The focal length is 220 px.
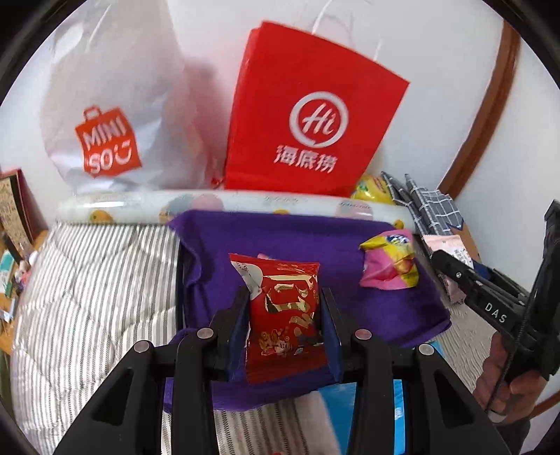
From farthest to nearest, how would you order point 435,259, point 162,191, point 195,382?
point 162,191, point 435,259, point 195,382

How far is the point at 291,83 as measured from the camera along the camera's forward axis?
0.22 meters

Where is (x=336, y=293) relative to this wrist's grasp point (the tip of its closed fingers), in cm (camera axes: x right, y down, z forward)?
(6.3, 3.3, 12.0)

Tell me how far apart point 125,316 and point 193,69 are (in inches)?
14.13

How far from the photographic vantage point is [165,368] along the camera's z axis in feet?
0.20

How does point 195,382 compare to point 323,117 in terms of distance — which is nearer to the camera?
point 195,382

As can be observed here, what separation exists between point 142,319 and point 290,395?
0.15 metres

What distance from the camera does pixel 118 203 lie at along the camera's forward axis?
207mm

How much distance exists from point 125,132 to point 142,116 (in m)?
0.03

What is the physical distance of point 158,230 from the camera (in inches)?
9.73

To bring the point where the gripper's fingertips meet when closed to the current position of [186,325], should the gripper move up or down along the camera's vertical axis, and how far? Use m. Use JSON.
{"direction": "down", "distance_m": 0.036}

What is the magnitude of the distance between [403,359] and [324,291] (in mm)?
55

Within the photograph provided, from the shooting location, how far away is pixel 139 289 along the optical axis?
0.608ft

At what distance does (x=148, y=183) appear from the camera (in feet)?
0.75

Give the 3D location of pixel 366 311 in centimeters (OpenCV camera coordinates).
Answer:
(10.1, 9.1, 24.2)

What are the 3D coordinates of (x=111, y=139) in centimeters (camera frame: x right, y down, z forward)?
(-20.3, -11.6, 17.1)

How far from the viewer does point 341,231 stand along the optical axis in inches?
12.54

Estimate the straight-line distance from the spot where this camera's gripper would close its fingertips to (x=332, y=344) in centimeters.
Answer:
5.4

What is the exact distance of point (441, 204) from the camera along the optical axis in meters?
0.47

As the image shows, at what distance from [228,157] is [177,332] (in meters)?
0.23

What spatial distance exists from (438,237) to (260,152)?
0.25 meters

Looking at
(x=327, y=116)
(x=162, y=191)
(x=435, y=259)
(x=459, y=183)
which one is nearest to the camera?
(x=435, y=259)

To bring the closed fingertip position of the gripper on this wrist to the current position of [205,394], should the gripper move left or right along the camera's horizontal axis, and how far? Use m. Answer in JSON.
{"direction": "left", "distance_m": 0.023}

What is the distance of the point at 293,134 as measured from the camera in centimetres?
27.4

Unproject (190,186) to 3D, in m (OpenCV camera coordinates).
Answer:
(-0.132, -0.073, 0.276)

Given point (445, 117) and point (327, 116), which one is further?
point (445, 117)

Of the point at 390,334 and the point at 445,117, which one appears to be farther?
the point at 445,117
